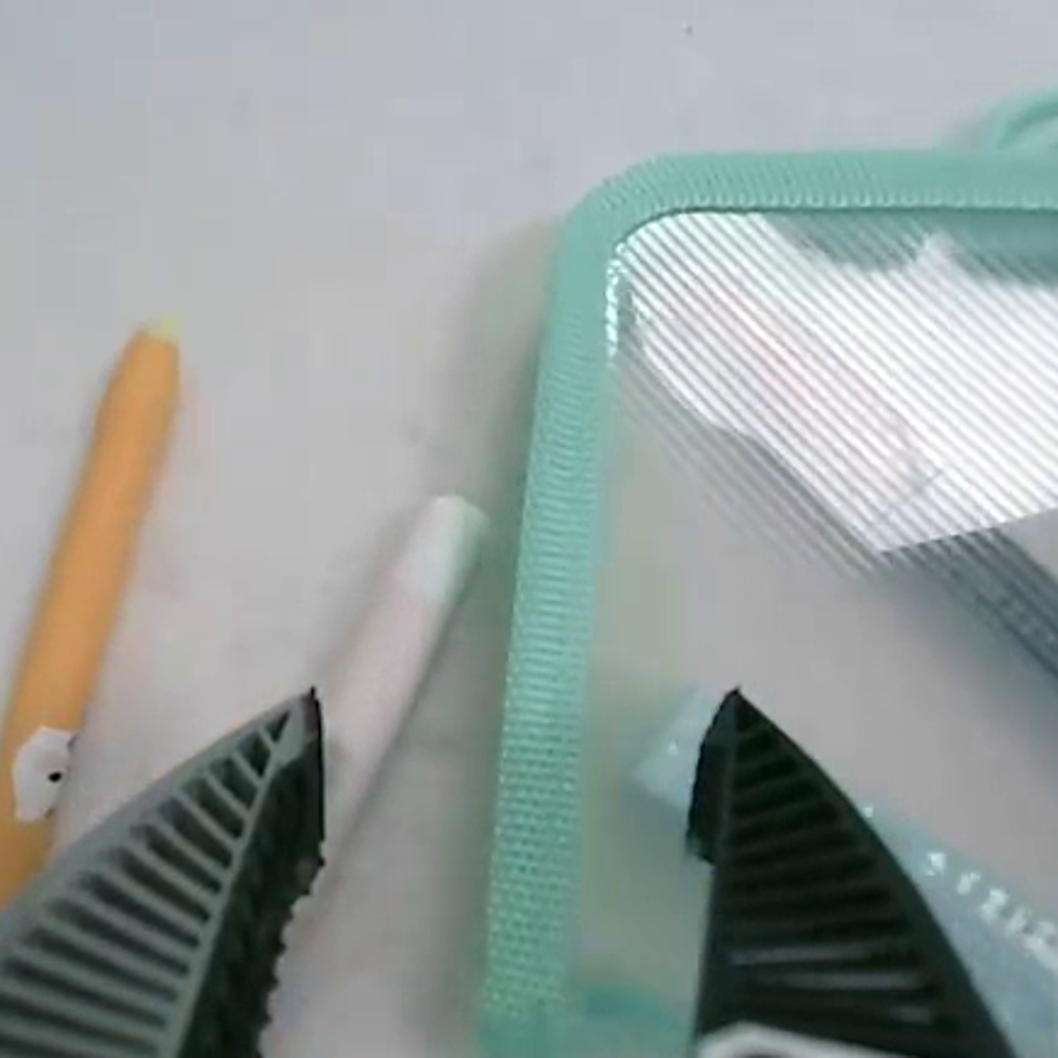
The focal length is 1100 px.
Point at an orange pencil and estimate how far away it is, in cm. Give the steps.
Pixel: (6, 842)
Edges: (30, 630), (104, 653)
Apparent size = √((104 − 30)² + (653 − 630)²) = 77 px
Physical size ≈ 1.2 cm
Depth = focal length × physical size / apparent size = 1100 × 1.2 / 77 = 17.1 cm
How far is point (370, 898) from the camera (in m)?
0.16
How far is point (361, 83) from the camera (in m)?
0.20
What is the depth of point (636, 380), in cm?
17.7
